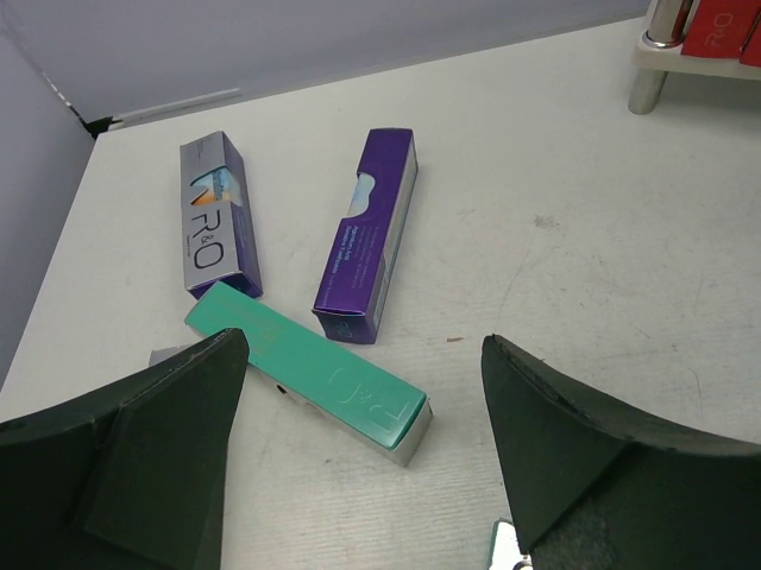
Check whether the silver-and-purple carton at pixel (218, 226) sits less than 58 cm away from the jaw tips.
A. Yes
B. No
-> A
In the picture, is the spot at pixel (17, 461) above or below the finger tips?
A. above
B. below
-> B
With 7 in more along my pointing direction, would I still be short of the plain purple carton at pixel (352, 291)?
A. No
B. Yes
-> A
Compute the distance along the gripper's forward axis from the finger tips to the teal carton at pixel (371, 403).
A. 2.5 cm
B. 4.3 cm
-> B
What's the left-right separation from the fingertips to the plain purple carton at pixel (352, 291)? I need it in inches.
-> 0.6 in left
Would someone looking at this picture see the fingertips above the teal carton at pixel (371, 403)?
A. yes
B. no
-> A
